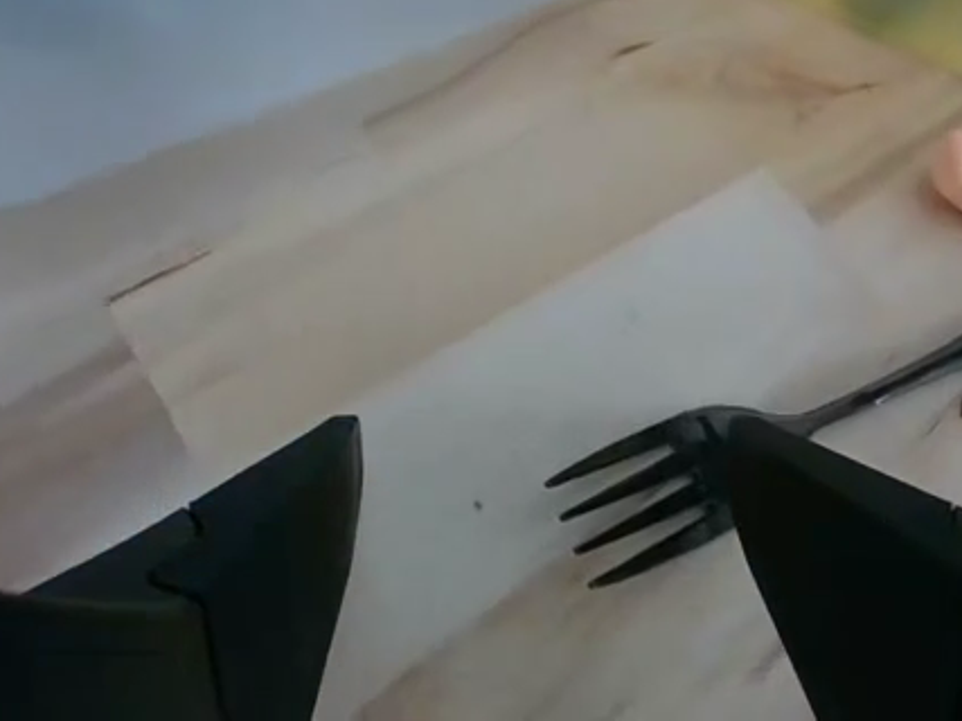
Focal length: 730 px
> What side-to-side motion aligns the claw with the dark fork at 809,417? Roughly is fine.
60 mm to the right, more or less.
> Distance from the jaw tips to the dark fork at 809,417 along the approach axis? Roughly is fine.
Roughly 41 mm.
